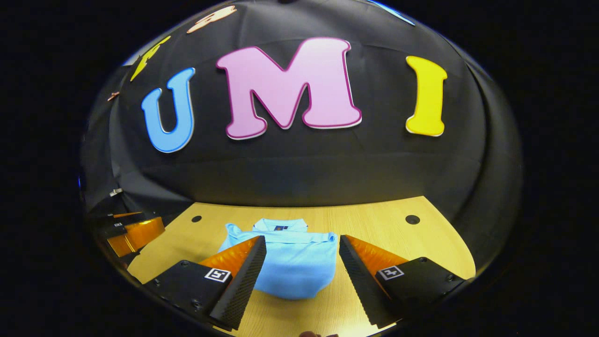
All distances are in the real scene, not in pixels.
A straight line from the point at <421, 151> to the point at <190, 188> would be 34.2 inches long.
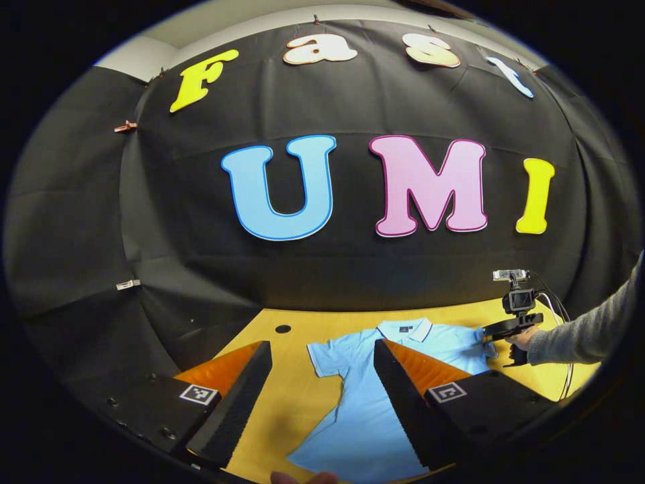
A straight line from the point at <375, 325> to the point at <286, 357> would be 12.1 inches long.
